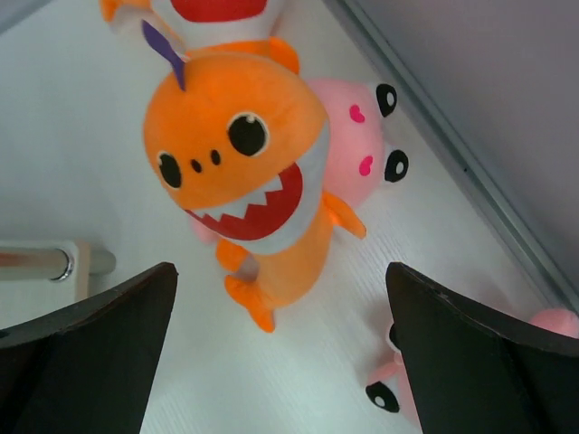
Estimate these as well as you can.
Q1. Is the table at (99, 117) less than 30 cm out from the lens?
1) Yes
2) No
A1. 2) No

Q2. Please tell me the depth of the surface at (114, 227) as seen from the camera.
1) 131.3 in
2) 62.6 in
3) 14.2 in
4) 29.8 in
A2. 3) 14.2 in

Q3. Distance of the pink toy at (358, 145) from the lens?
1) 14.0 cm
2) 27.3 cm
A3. 2) 27.3 cm

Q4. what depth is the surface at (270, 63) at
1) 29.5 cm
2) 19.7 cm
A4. 2) 19.7 cm

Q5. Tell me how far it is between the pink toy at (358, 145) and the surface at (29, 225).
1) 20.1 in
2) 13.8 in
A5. 2) 13.8 in

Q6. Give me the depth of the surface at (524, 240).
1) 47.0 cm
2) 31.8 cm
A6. 2) 31.8 cm

